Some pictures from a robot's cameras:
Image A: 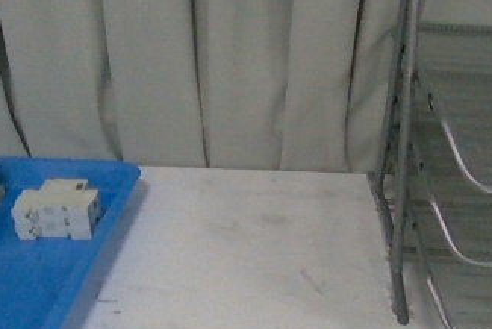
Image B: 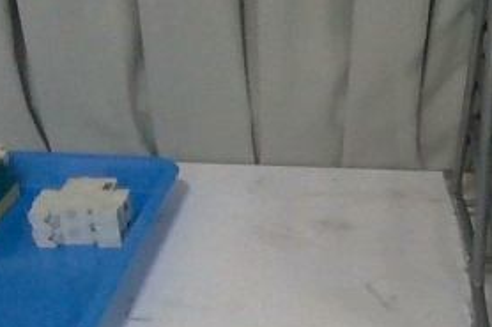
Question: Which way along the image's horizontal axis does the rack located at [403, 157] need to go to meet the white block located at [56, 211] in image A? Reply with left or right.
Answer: left

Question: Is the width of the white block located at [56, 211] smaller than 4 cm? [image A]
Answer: no

